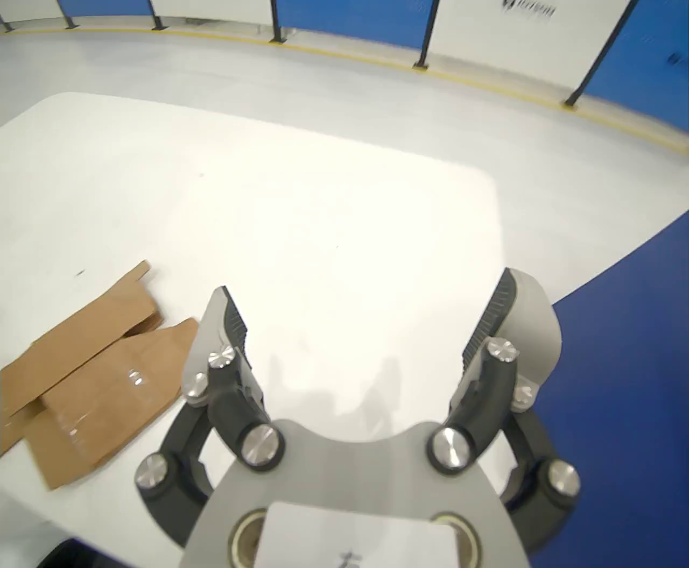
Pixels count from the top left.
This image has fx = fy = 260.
Where along the depth axis is the spot at pixel <186, 164>, counting from the camera? Give it in metres. Leave out the unit.
0.399
Which of these two is further from the camera: the spot at pixel <466, 326>, the spot at pixel <122, 479>?
spot at pixel <466, 326>
What's the camera's distance to the spot at pixel <277, 346>? Give it in metres. Leave out the unit.
0.266
Depth to the spot at pixel <252, 368>, please. Give it in metres. Leave out the unit.
0.249
What's the range from the camera to the spot at pixel <107, 401>? Give it in metres. Leave out the unit.
0.207
